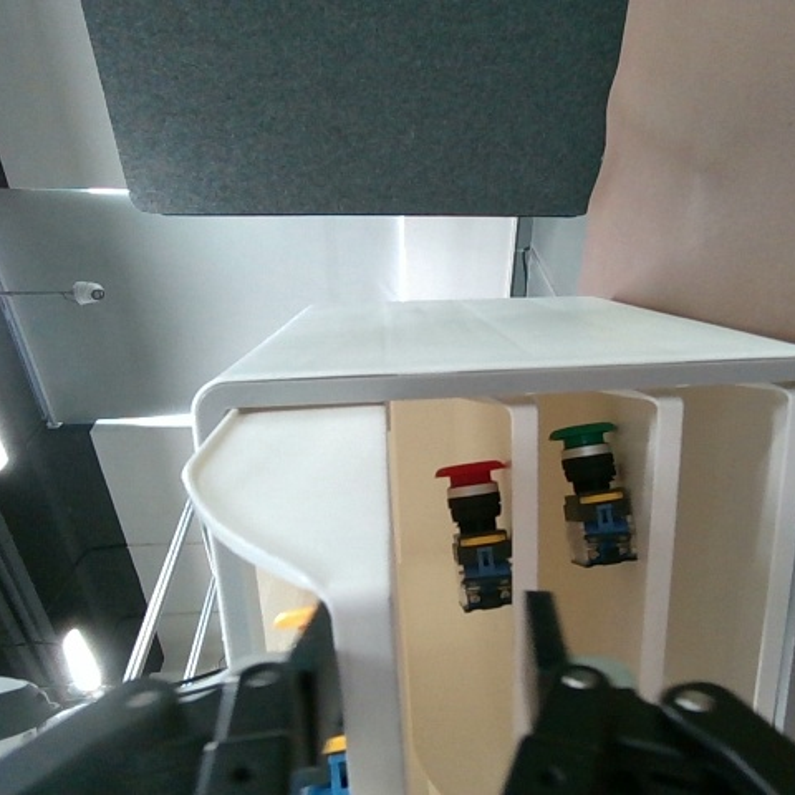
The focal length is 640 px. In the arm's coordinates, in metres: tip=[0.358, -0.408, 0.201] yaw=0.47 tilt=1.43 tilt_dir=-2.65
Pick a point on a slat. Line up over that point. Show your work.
Slat: pixel (365, 562)
Going straight down, the gripper lands: right of the picture
Error right in the picture ≈ 0.008 m (as if seen from straight overhead; perspective puts the point's pixel left of the landing spot)
Error up in the picture ≈ 0.026 m
Picture right, in the arm's axes = (cos(yaw), sin(yaw)) = (cos(0.47), sin(0.47)) = (0.892, 0.453)
Picture up, in the arm's axes = (-sin(yaw), cos(yaw)) = (-0.453, 0.892)
Move = error right · picture right + error up · picture up = 0.008 · (0.892, 0.453) + 0.026 · (-0.453, 0.892) = (-0.005, 0.027) m
New position = tip + move = (0.358, -0.408) + (-0.005, 0.027) = (0.353, -0.381) m
Length of the move = √((-0.005)² + 0.027²) = 0.027 m
Lined up already (within 0.02 m)? 0.027 ≥ 0.02, so no
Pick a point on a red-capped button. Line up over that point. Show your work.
Red-capped button: pixel (474, 496)
Going straight down, the gripper lands: right of the picture
Error right in the picture ≈ -0.177 m
Error up in the picture ≈ -0.006 m
Picture right, in the arm's axes = (cos(yaw), sin(yaw)) = (cos(0.47), sin(0.47)) = (0.892, 0.453)
Picture up, in the arm's axes = (-sin(yaw), cos(yaw)) = (-0.453, 0.892)
Move = error right · picture right + error up · picture up = -0.177 · (0.892, 0.453) + (-0.006) · (-0.453, 0.892) = (-0.155, -0.086) m
New position = tip + move = (0.358, -0.408) + (-0.155, -0.086) = (0.203, -0.494) m
Length of the move = √((-0.155)² + (-0.086)²) = 0.177 m
Lined up already (within 0.02 m)? 0.177 ≥ 0.02, so no
